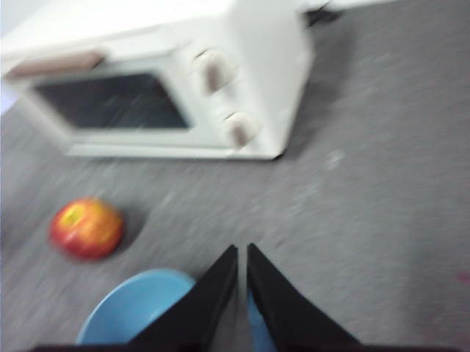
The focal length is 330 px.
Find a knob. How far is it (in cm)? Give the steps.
Position in the image: (242, 130)
Edge pixels: (230, 115), (249, 141)
Size in the image = √((249 - 230)² + (141 - 115)²) = 32 px
Real size ≈ 3.5 cm
Depth = focal length × real size / size in the image = 330 × 3.5 / 32 = 36.1 cm
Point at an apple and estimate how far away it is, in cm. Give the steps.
Position in the image: (87, 229)
Edge pixels: (57, 213), (118, 243)
Size in the image = √((118 - 57)² + (243 - 213)²) = 68 px
Real size ≈ 7.6 cm
Depth = focal length × real size / size in the image = 330 × 7.6 / 68 = 36.9 cm
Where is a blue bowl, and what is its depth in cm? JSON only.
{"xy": [144, 296], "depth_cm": 31.4}
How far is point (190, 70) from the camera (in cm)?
32.1
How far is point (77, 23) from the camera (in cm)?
35.7
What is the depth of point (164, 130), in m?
0.423
